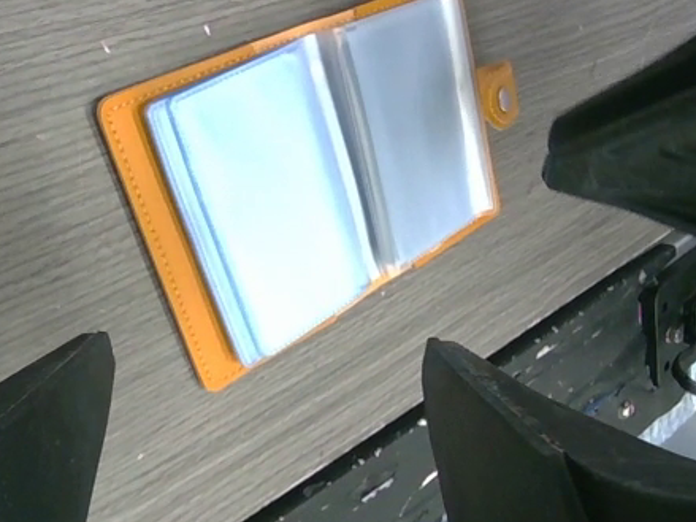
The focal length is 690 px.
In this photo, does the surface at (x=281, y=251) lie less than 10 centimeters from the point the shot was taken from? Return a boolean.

false

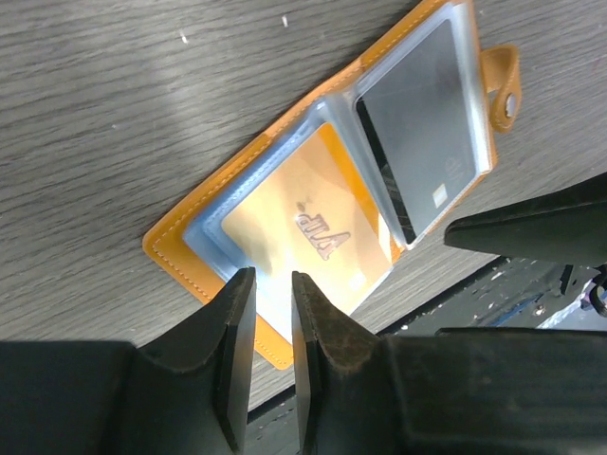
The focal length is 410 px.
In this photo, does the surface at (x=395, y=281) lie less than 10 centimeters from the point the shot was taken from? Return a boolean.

false

